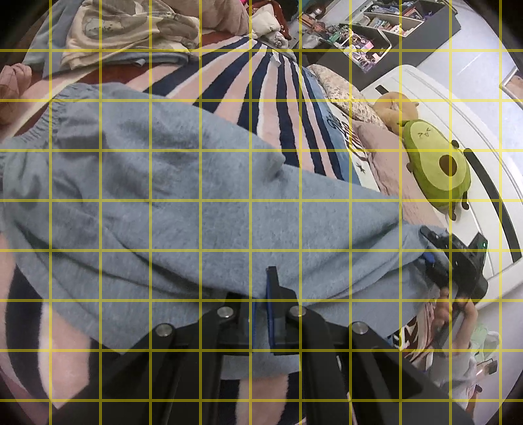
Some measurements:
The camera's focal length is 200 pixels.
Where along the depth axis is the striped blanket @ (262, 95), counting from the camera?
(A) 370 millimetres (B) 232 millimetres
(A) 370 millimetres
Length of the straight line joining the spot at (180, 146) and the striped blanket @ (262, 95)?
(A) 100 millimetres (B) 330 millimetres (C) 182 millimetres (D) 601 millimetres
(B) 330 millimetres
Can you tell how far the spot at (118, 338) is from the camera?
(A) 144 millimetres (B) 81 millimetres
(B) 81 millimetres
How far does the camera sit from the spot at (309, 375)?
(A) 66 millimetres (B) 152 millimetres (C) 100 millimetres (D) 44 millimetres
(D) 44 millimetres
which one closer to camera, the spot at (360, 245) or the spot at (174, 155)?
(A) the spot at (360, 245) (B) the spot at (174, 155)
(B) the spot at (174, 155)
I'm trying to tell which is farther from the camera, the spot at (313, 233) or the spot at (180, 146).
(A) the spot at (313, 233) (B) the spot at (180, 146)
(A) the spot at (313, 233)
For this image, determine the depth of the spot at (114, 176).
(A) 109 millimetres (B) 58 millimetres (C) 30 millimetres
(A) 109 millimetres
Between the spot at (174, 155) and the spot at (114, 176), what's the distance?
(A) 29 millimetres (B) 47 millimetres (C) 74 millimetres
(B) 47 millimetres
